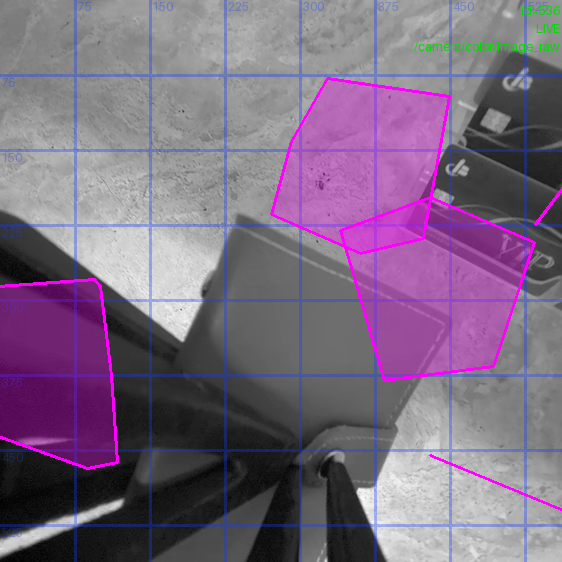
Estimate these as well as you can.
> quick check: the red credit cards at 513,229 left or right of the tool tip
right
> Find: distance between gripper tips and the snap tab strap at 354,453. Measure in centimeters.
1.7
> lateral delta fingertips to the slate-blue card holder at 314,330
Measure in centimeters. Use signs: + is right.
0.2
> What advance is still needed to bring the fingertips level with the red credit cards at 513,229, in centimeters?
10.2
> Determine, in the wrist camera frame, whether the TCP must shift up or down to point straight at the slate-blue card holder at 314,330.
up
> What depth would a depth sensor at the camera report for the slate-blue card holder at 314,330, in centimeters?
7.7
